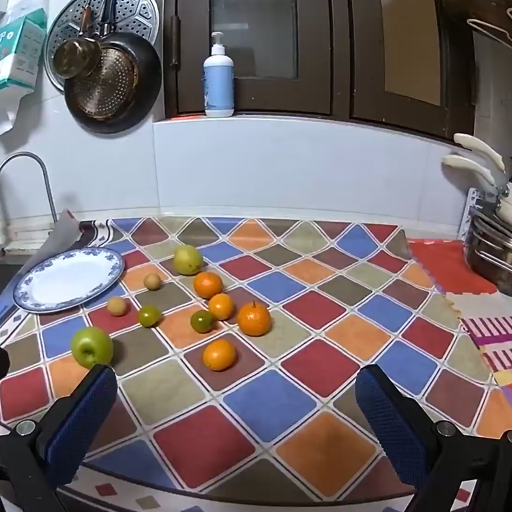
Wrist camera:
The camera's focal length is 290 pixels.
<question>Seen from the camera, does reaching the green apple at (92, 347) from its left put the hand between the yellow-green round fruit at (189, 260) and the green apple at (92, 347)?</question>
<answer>No.</answer>
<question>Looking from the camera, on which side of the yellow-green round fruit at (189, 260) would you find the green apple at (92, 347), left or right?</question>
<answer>Left.</answer>
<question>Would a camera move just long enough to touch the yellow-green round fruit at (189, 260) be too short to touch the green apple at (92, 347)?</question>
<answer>No.</answer>
